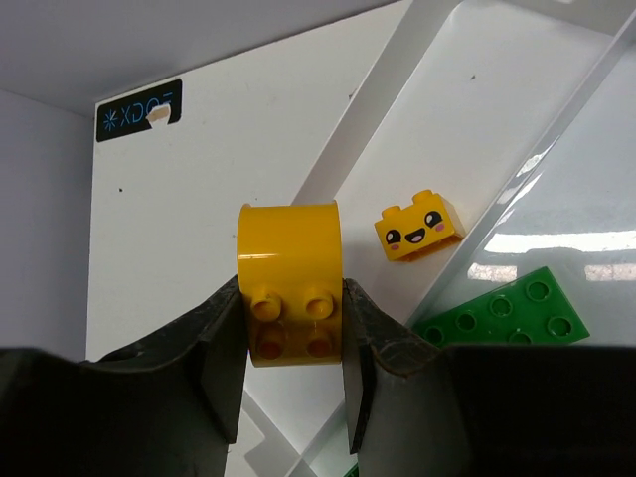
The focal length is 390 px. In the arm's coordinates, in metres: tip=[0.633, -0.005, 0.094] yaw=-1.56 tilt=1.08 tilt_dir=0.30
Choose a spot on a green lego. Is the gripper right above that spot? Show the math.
Green lego: at (529, 310)
Where the gripper would land: (296, 286)
Error right in the image ≈ 0.078 m
Error up in the image ≈ -0.010 m
Image right, in the arm's axes = (cos(yaw), sin(yaw)) = (cos(-1.56), sin(-1.56)) = (0.011, -1.000)
Image up, in the arm's axes = (-sin(yaw), cos(yaw)) = (1.000, 0.011)
Move = error right × image right + error up × image up = 0.078 × (0.011, -1.000) + (-0.010) × (1.000, 0.011) = (-0.009, -0.078) m
New position = tip + move = (0.633, -0.005) + (-0.009, -0.078) = (0.624, -0.083) m
Distance to move = √((-0.009)² + (-0.078)²) = 0.079 m
Lined up (within 0.02 m)? 0.079 ≥ 0.02, so no
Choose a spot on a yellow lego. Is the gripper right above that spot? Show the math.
Yellow lego: at (288, 245)
Where the gripper would land: (296, 286)
Error right in the image ≈ 0.010 m (measured parallel to the ground, though from here the point appears left of the landing spot)
Error up in the image ≈ 0.013 m
Image right, in the arm's axes = (cos(yaw), sin(yaw)) = (cos(-1.56), sin(-1.56)) = (0.011, -1.000)
Image up, in the arm's axes = (-sin(yaw), cos(yaw)) = (1.000, 0.011)
Move = error right × image right + error up × image up = 0.010 × (0.011, -1.000) + 0.013 × (1.000, 0.011) = (0.013, -0.010) m
New position = tip + move = (0.633, -0.005) + (0.013, -0.010) = (0.646, -0.015) m
Distance to move = √(0.013² + (-0.010)²) = 0.016 m
Lined up (within 0.02 m)? 0.016 < 0.02, so yes
